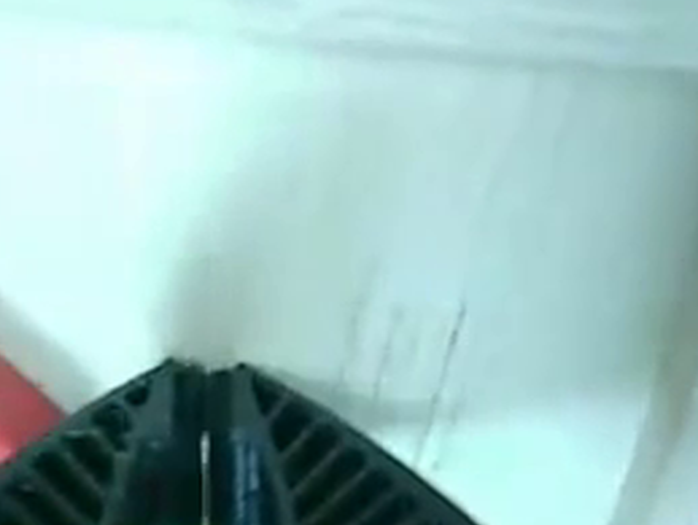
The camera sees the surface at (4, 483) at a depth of 4in.
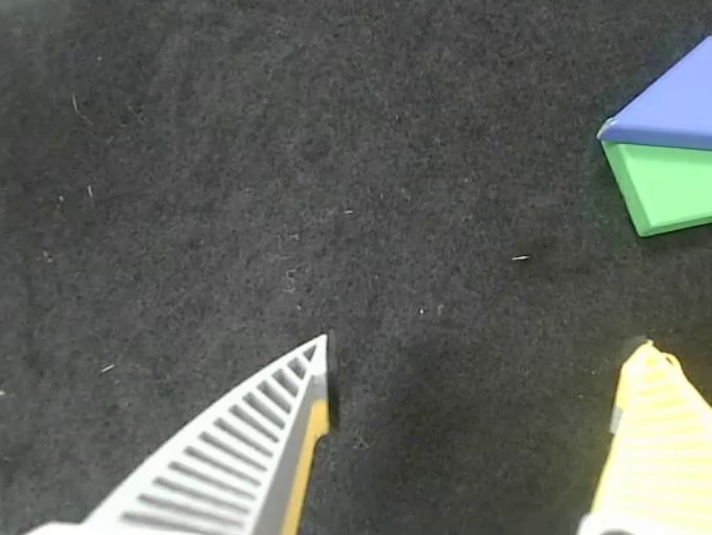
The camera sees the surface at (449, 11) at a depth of 8in.
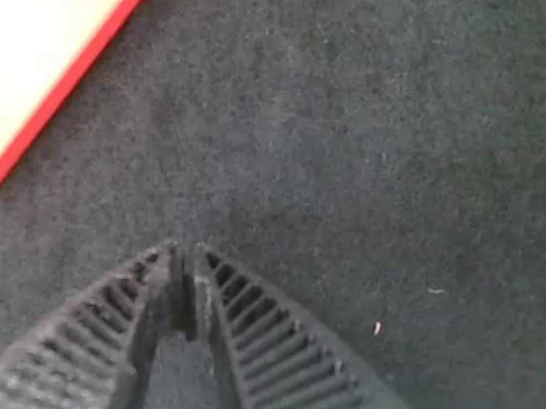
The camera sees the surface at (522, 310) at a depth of 5in.
